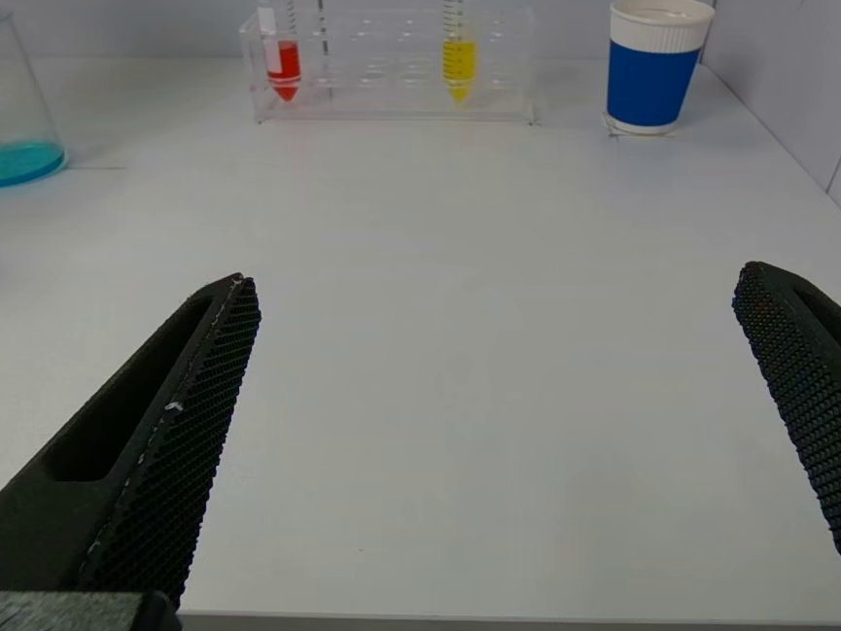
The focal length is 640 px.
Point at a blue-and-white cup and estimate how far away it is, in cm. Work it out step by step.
Position in the image: (661, 22)
Opposite edges: (609, 63), (695, 66)
Size in the image = sqrt((695 - 609)^2 + (66 - 63)^2) = 86 px
Physical size: about 6.4 cm
Distance from the camera = focal length * physical size / size in the image = 640 * 6.4 / 86 = 47.6 cm
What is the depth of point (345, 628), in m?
0.213
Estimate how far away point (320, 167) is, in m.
0.474
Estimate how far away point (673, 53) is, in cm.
46.9
